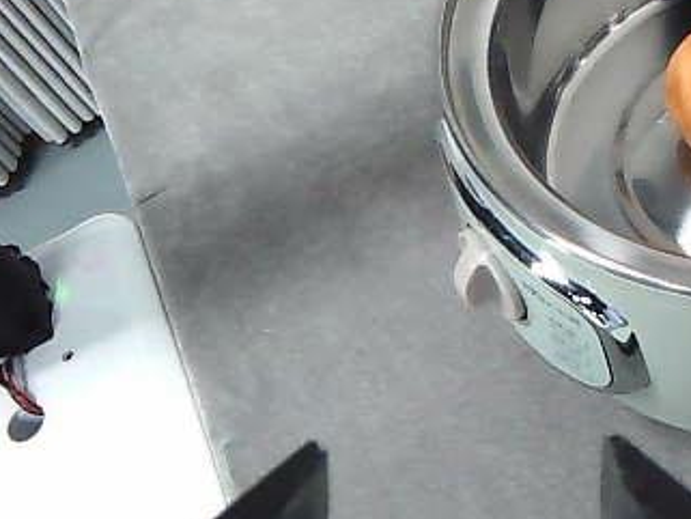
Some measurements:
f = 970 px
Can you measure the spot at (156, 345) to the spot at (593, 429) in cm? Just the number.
22.6
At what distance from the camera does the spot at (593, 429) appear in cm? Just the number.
39.8
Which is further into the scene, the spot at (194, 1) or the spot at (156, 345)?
spot at (194, 1)
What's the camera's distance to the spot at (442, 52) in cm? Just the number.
35.6
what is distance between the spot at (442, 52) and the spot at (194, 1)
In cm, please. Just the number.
32.2
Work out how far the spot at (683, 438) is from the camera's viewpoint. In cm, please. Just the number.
38.1
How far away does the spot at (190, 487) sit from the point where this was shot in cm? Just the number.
45.5
